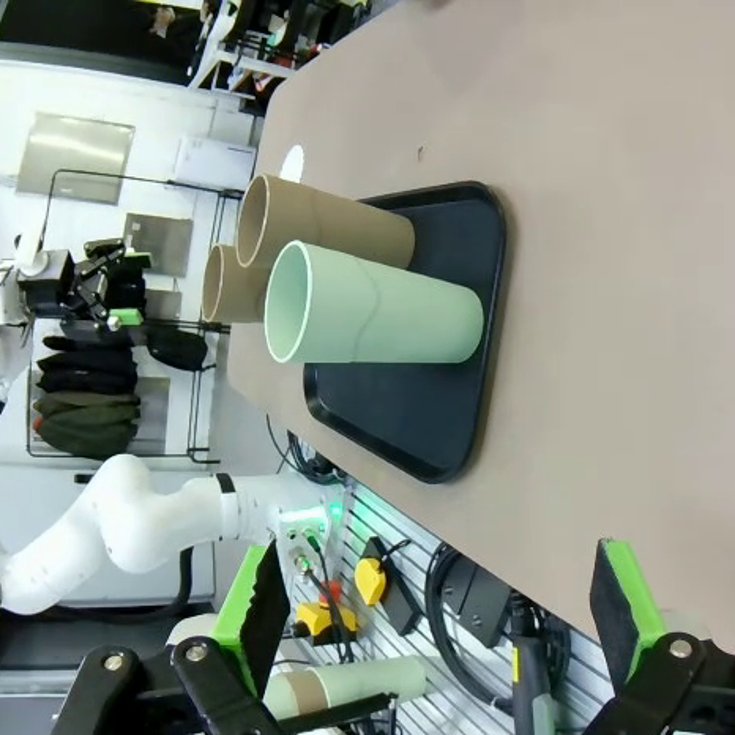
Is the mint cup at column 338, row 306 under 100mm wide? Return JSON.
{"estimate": true}

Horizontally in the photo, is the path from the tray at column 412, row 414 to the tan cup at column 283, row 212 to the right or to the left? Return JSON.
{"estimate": "left"}

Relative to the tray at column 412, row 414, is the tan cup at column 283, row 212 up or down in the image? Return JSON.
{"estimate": "up"}

